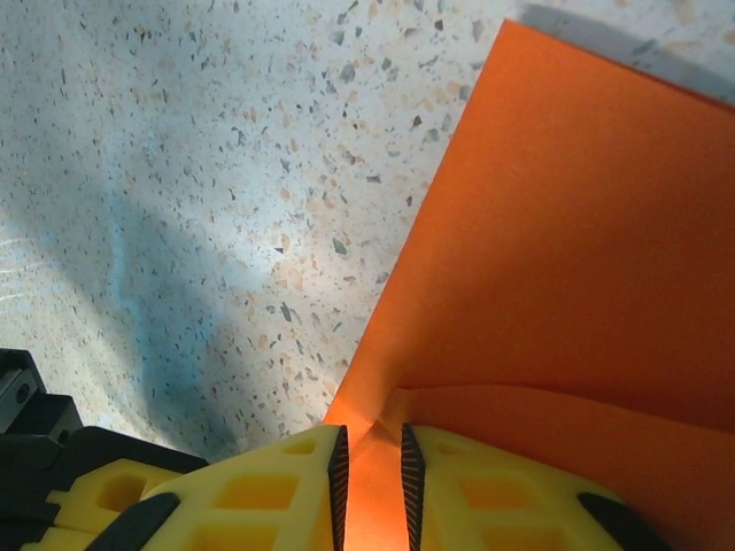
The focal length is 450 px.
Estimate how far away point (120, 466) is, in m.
0.120
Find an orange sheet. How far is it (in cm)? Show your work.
Position in the image: (552, 324)
Opposite edges: (530, 30), (530, 456)
Size in the image = 456 - 30 = 426 px
True size ~ 6.5 cm
Distance = focal length * true size / size in the image = 450 * 6.5 / 426 = 6.9 cm
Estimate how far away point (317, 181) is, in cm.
9.9
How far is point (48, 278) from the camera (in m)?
0.229
